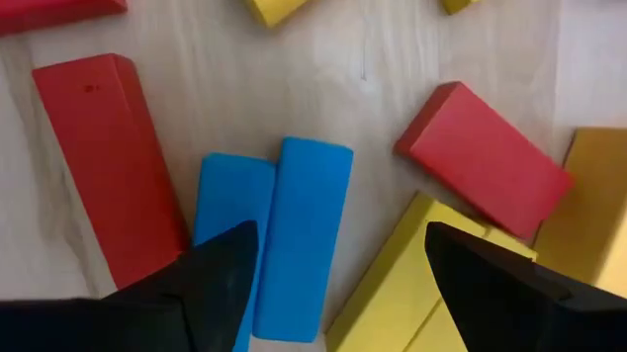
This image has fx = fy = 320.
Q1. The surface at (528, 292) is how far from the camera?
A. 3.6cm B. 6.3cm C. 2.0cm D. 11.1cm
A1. B

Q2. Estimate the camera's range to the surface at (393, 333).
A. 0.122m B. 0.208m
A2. A

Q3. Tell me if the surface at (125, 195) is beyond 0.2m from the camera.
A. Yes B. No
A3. B

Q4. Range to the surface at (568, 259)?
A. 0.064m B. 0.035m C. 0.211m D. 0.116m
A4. D

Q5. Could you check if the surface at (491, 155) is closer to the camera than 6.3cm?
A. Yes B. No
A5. B

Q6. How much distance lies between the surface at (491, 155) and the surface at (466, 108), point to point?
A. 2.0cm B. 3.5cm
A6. A

